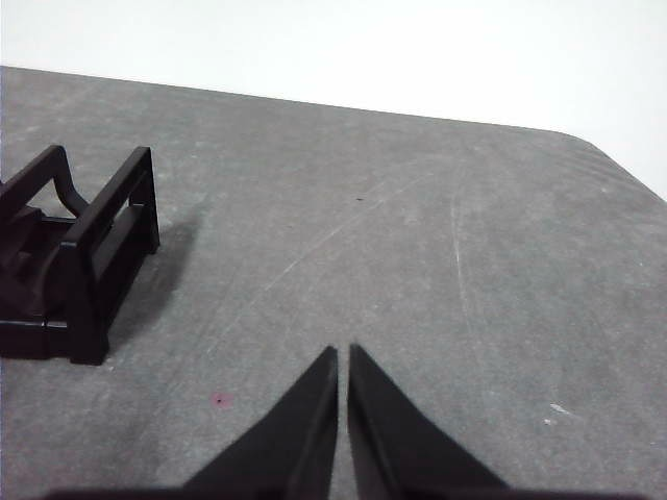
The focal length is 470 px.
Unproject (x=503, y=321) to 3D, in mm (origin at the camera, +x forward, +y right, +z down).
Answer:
(340, 117, 53)

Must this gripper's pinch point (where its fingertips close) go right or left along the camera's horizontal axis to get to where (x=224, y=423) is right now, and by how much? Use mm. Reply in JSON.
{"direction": "left", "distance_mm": 61}

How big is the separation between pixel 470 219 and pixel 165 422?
1.100 feet

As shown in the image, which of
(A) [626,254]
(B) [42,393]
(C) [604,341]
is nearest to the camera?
(B) [42,393]

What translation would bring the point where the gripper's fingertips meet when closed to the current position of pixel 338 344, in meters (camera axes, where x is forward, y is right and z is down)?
(0.173, -0.003, 0.031)

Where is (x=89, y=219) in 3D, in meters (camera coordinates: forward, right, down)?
(0.233, -0.125, -0.014)

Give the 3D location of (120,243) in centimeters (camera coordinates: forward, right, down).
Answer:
(27.9, -13.1, -0.3)

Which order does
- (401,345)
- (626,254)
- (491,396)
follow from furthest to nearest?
(626,254) → (401,345) → (491,396)

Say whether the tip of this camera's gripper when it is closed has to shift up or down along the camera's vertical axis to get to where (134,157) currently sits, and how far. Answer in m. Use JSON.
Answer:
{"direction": "up", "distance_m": 0.087}

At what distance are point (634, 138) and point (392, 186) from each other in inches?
19.01

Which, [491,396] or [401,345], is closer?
[491,396]

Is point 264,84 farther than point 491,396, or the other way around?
point 264,84

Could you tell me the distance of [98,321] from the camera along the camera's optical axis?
0.248 metres

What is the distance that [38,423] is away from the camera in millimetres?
225

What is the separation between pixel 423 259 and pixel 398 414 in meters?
0.313

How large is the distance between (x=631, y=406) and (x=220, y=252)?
0.967ft

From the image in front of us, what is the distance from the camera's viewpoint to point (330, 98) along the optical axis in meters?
0.708

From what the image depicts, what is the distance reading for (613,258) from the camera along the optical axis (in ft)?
1.438

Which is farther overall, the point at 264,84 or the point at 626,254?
the point at 264,84

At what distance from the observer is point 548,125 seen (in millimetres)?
740

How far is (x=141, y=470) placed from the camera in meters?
0.214

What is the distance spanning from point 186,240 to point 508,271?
0.264 metres

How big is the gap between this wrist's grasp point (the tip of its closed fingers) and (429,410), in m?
0.161

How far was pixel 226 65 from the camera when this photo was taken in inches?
26.63

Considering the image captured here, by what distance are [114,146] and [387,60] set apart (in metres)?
0.395

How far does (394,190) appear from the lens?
496mm

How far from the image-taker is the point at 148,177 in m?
0.319
